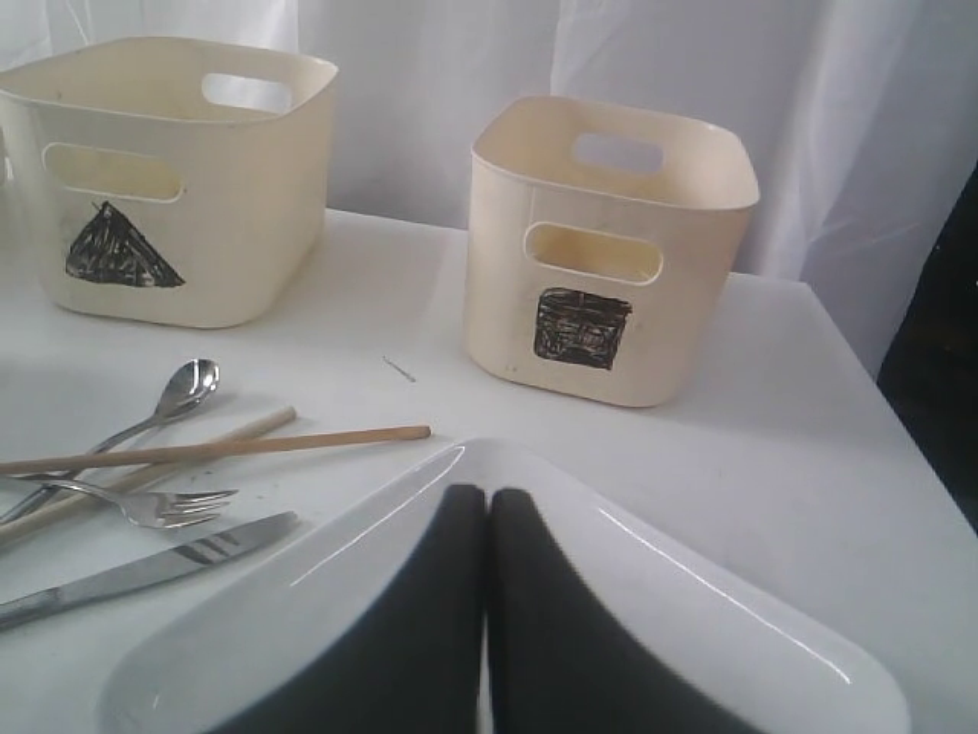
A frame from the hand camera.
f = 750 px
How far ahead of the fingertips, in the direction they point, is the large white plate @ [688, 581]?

About 18.6 cm

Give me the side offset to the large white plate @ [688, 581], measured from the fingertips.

Right: 9.6 cm

